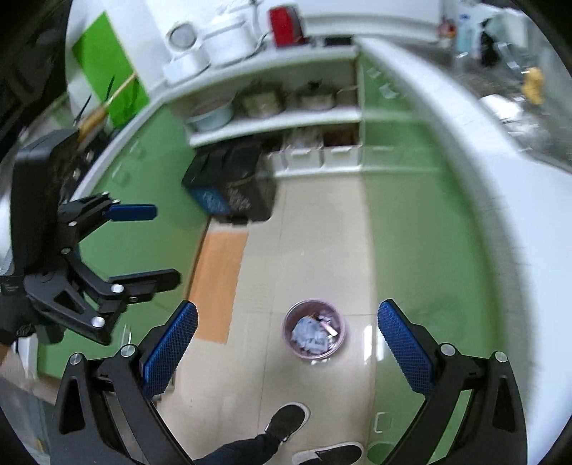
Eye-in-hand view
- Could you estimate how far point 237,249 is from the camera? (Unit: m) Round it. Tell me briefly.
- Looking through the camera, point 237,249 is about 1.15 meters away.
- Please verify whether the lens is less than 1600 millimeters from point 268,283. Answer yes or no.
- yes
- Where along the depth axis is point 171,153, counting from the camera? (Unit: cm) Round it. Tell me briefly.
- The camera is separated from point 171,153 by 92 centimeters.
